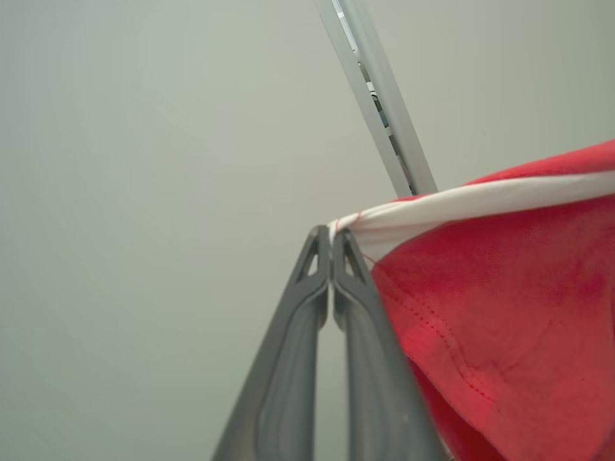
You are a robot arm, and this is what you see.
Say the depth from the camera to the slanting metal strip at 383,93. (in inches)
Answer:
19.2 inches
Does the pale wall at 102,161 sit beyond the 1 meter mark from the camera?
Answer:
no
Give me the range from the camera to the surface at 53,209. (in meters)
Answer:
0.457 meters
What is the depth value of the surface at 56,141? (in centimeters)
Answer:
44.5 centimeters
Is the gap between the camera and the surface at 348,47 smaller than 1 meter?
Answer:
yes
